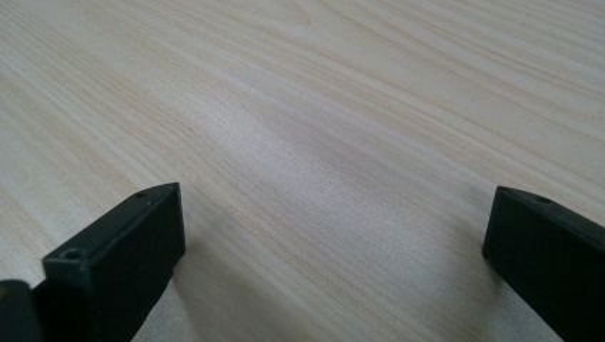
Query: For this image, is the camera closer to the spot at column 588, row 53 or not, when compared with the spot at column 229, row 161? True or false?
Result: False.
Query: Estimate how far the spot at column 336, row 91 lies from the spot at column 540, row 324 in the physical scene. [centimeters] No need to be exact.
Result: Approx. 10 cm.
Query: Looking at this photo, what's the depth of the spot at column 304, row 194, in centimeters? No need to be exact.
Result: Approx. 11 cm.
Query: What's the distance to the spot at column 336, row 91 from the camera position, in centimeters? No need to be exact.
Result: Approx. 13 cm.
